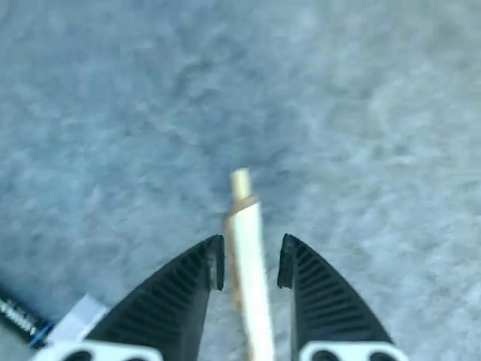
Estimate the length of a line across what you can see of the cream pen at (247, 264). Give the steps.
Physical size ≈ 1.5 cm
Edge pixels: (228, 267), (265, 263)
Size in pixels = √((265 - 228)² + (267 - 263)²) = 37 px
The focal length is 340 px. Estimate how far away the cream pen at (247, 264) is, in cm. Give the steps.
Distance = focal length × physical size / size in pixels = 340 × 1.5 / 37 = 13.8 cm
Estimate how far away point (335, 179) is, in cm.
13.5
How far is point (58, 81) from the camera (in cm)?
13.0
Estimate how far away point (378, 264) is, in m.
0.14
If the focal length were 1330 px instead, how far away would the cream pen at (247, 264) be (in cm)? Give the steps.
Distance = focal length × physical size / size in pixels = 1330 × 1.5 / 37 = 53.9 cm
